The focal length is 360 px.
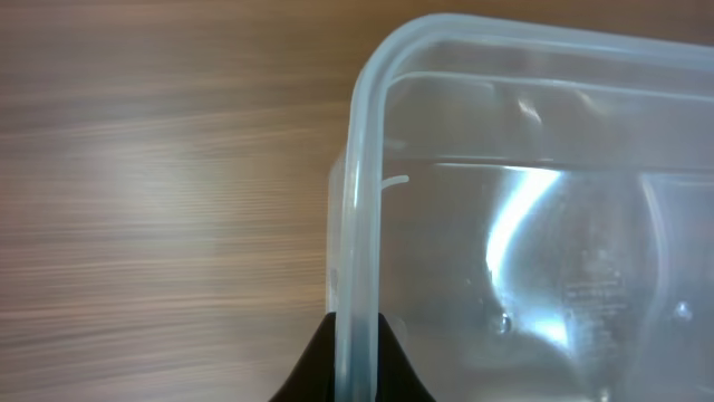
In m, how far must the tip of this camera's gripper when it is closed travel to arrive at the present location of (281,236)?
0.142

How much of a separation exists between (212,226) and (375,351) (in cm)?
17.8

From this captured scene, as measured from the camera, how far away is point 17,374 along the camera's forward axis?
0.208 m

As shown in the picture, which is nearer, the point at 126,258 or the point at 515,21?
the point at 126,258

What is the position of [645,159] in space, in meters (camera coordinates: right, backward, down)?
(0.214, -0.267, -0.032)

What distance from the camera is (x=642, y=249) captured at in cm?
26.6

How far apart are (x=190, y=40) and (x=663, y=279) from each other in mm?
371

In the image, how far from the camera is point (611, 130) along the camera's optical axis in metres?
0.264

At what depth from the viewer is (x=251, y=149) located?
0.225m

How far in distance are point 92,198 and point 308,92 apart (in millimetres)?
144

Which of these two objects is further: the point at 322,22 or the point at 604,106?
the point at 604,106

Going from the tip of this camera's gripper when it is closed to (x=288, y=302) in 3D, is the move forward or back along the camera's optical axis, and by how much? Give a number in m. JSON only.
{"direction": "forward", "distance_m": 0.134}

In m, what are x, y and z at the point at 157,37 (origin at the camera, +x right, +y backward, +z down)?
(-0.120, -0.216, -0.099)

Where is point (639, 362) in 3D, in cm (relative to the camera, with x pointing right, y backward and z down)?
(21.2, -26.8, 12.0)

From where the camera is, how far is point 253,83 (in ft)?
0.737

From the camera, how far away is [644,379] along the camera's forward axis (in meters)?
0.268

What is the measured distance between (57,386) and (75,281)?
6.2 centimetres

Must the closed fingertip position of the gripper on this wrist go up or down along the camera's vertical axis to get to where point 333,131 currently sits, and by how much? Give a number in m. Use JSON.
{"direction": "up", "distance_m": 0.079}

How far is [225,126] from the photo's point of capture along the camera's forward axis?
0.731ft

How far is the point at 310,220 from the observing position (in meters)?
0.231

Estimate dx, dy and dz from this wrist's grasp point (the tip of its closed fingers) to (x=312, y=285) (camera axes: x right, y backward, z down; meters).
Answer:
(-0.027, -0.137, 0.020)

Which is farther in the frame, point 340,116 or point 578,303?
point 578,303

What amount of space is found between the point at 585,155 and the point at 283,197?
0.214m

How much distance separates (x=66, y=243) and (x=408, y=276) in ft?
0.683

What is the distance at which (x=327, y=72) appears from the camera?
0.231 meters
